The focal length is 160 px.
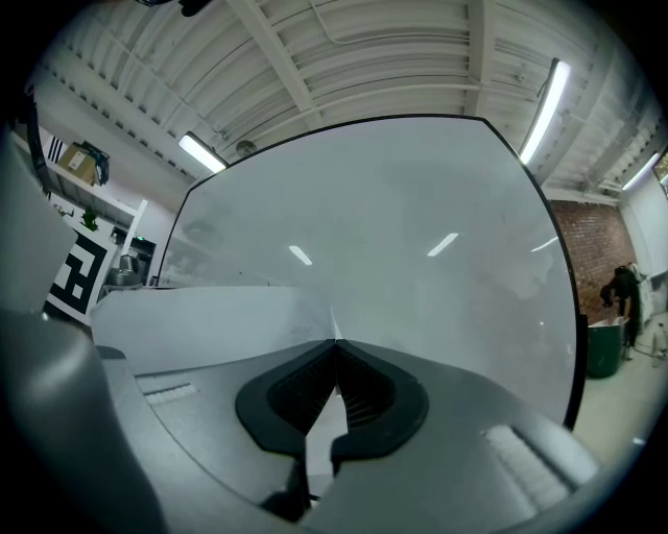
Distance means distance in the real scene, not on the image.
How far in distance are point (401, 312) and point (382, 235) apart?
116 millimetres

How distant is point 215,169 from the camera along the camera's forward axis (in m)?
1.239

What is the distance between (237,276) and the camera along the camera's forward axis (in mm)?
284

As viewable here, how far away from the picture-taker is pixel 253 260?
285 millimetres

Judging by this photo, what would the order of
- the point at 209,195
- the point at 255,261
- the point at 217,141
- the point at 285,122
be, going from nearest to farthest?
the point at 255,261 < the point at 209,195 < the point at 285,122 < the point at 217,141

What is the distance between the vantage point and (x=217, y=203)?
399mm

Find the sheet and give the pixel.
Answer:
(209, 312)

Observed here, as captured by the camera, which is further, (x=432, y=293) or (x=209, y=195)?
(x=209, y=195)

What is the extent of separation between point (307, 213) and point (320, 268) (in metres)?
0.114

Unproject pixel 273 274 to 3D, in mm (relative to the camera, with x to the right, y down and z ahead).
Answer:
(-104, 18, 261)

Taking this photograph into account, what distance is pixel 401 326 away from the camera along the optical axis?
7.39 inches

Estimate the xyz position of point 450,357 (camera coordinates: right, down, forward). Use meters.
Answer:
(0.149, 0.119, 0.158)

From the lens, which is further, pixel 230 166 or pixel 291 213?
pixel 230 166

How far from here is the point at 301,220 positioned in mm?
282

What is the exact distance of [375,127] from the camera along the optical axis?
1.067 ft

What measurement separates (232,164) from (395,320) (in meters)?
0.702

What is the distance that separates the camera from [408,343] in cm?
17.9

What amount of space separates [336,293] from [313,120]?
1.610 meters
